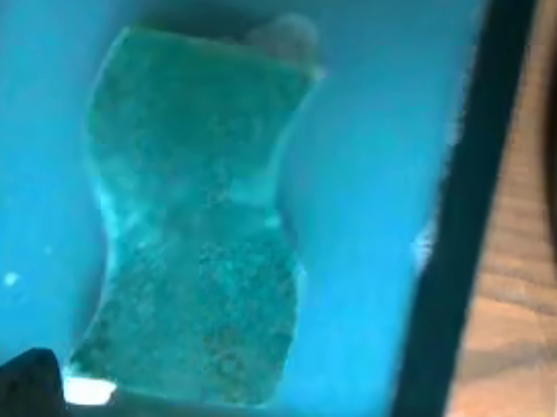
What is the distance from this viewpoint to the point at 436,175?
250 millimetres

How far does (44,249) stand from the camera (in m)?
0.239

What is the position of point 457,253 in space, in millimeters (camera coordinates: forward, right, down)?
(240, 65, 16)

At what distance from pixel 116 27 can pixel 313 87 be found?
7.2 centimetres

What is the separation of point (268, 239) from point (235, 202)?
0.057ft

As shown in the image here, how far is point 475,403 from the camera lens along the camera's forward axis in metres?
0.263

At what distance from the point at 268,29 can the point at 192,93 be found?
0.036 metres

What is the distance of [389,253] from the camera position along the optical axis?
0.824 ft

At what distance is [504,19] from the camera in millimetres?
238

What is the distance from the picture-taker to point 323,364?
25.2 centimetres

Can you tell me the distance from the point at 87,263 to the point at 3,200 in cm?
3.5

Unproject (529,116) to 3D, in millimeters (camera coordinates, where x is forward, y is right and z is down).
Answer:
(255, 99, -36)

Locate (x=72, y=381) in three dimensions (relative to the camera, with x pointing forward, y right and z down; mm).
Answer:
(243, -70, 59)

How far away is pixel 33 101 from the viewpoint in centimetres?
23.4

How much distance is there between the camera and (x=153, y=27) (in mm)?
235

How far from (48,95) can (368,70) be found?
114 millimetres

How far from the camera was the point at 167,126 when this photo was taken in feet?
0.765

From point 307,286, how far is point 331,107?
0.218 ft
